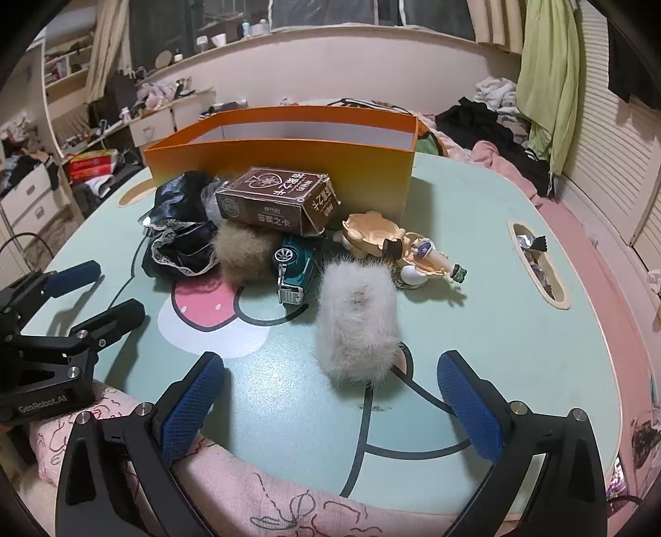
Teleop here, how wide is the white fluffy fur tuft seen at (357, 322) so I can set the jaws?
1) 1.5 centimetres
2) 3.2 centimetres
2
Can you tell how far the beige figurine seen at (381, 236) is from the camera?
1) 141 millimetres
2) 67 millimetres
1
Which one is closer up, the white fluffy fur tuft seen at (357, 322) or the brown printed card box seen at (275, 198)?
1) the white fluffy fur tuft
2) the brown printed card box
1
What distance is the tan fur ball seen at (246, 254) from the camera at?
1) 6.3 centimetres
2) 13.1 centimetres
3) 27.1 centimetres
2
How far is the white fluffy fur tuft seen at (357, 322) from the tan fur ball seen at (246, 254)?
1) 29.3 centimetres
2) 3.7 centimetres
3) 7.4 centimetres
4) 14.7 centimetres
3
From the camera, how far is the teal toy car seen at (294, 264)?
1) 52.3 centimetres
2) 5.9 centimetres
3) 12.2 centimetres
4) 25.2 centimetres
3
